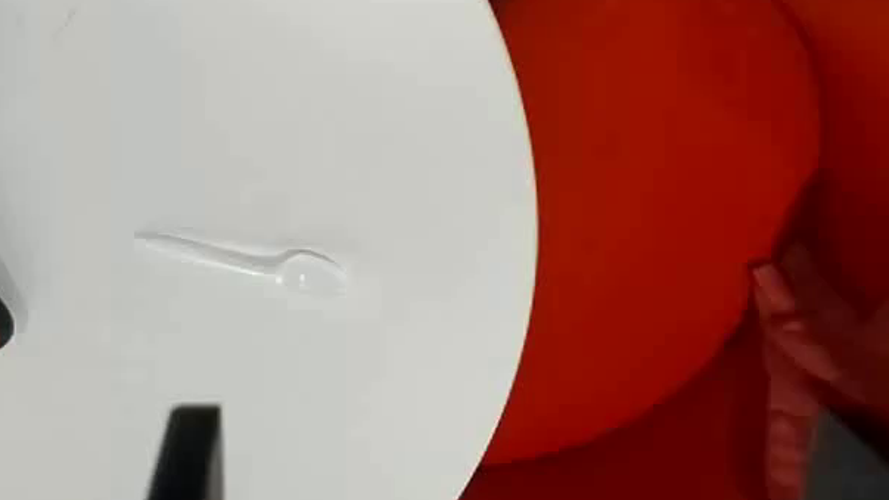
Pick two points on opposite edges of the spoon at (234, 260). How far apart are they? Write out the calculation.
True size ~ 13.5 cm
Edges: (149, 246), (347, 279)
Apparent size = sqrt((347 - 149)**2 + (279 - 246)**2) = 201 px
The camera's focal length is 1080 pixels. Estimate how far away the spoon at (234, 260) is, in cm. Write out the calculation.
Depth = focal length * true size / apparent size = 1080 * 13.5 / 201 = 72.5 cm
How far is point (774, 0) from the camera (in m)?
1.042
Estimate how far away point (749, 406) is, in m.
1.278
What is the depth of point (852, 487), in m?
0.147
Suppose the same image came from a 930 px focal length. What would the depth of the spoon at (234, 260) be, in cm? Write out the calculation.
Depth = focal length * true size / apparent size = 930 * 13.5 / 201 = 62.5 cm
